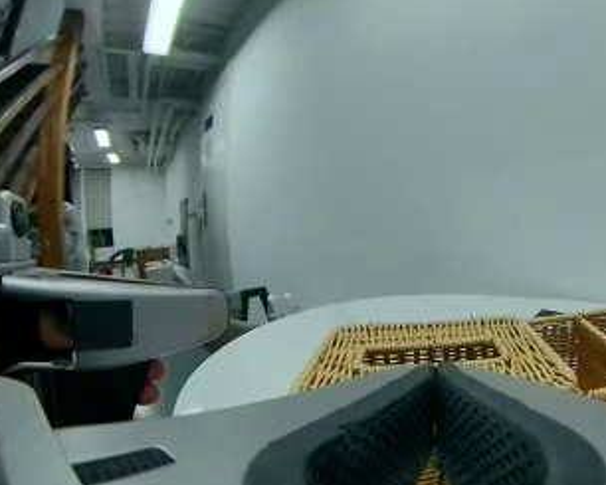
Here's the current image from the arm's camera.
Prompt: Could you estimate how far point 593,216 is from the camera, in centimetres? Just the number.
Response: 37.6

Prompt: Tell me the distance from the viewpoint to point 511,250. (Unit: centimetres) Just the number.
Response: 54.2

Prompt: Depth-wise, how much farther is point 284,22 than point 387,187, in centimetres? Just the number.
Response: 67.8

Prompt: Looking at this photo, what's the depth of point 492,169, in centimetres? Just the number.
Response: 56.4

Prompt: What is the distance between the camera and point 276,222, in centimetres? Just the number.
Response: 171.2

Prompt: What's the camera depth reading for point 327,242, in centimetres? Just the number.
Response: 124.0

